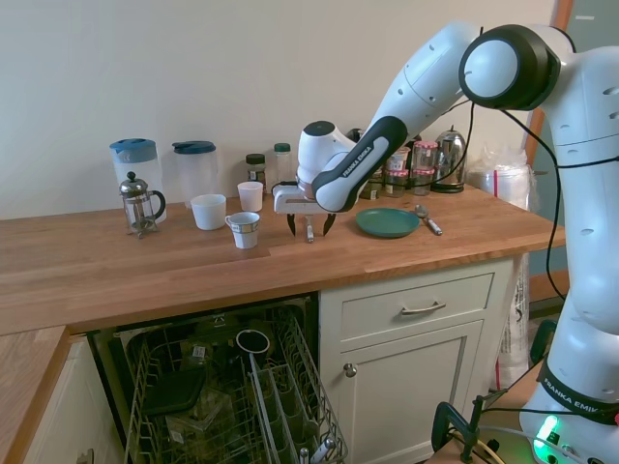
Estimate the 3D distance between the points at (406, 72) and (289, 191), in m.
0.41
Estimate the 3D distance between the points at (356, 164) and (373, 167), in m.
0.03
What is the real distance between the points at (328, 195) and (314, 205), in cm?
20.7
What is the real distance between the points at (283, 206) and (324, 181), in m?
0.23
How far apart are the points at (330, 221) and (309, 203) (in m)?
0.10
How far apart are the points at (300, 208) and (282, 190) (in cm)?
7.0
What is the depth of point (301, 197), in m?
0.97
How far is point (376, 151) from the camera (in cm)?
70.2
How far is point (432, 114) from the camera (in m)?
0.67
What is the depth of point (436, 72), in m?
0.61
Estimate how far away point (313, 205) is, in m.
0.99
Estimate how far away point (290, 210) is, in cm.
100.1
